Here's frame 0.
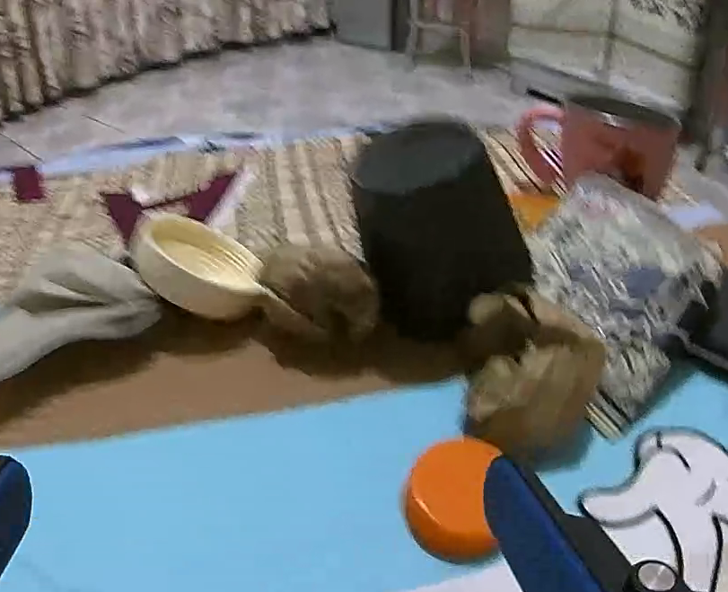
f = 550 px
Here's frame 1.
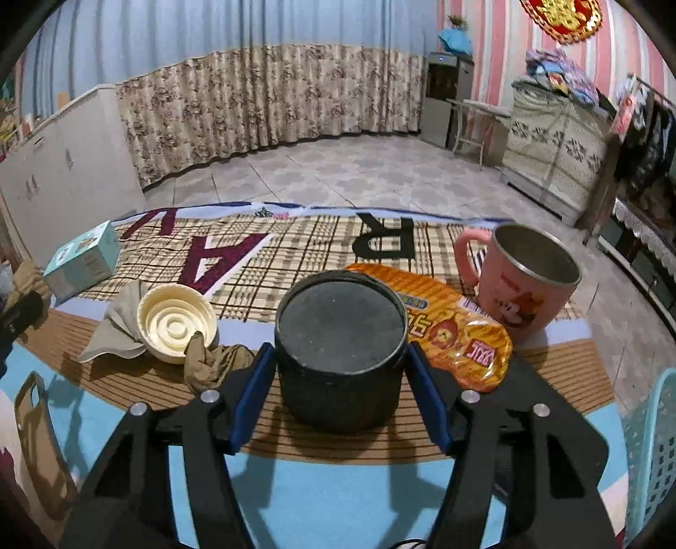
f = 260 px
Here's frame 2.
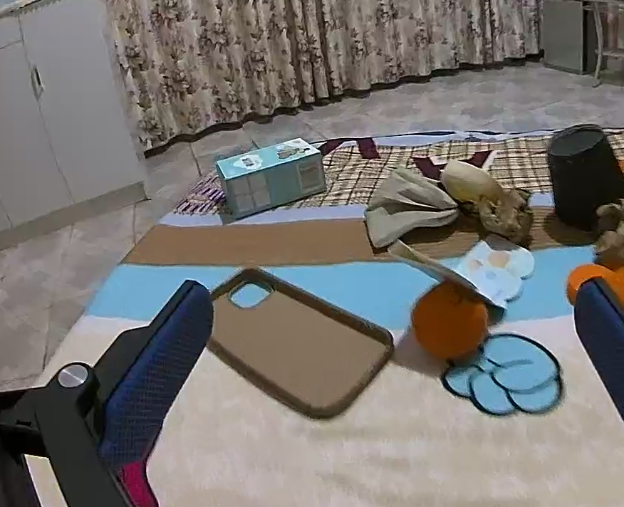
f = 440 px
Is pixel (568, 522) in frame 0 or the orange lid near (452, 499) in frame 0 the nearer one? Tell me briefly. Pixel (568, 522) in frame 0 is closer.
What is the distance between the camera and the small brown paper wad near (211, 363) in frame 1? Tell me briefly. About 0.120 m.
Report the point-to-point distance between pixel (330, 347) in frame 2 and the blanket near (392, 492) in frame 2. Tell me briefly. Estimated: 0.112 m.
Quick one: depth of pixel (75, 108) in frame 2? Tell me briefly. The camera is 1.487 m from pixel (75, 108) in frame 2.
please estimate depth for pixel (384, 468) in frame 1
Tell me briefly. It's 0.115 m away.
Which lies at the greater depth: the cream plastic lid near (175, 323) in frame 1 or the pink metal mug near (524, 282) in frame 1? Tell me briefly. I think the cream plastic lid.
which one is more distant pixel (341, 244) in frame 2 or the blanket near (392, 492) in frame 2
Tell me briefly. The farther one is pixel (341, 244) in frame 2.
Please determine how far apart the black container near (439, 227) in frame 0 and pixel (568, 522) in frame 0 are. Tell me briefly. About 0.134 m.
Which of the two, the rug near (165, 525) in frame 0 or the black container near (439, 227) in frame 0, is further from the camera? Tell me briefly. The black container is the farther one.
